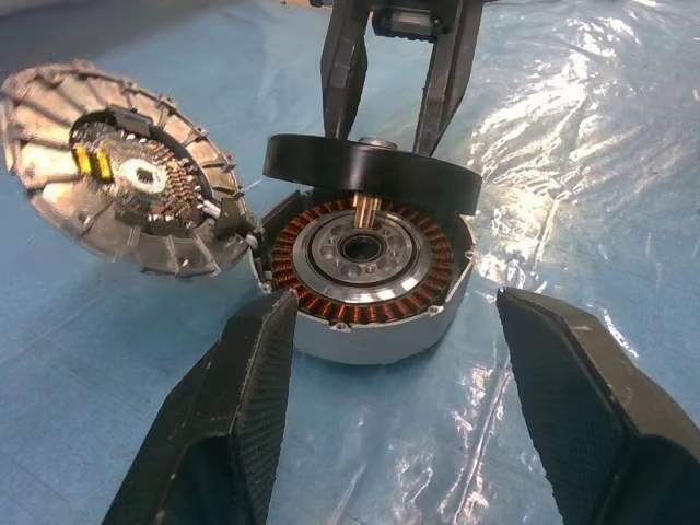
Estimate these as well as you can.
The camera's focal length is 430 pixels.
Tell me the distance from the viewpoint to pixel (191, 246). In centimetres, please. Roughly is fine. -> 15 centimeters.
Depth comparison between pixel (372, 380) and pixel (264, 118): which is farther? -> Pixel (264, 118).
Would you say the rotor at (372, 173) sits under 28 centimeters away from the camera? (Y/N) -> Y.
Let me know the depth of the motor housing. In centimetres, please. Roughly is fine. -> 17 centimeters.
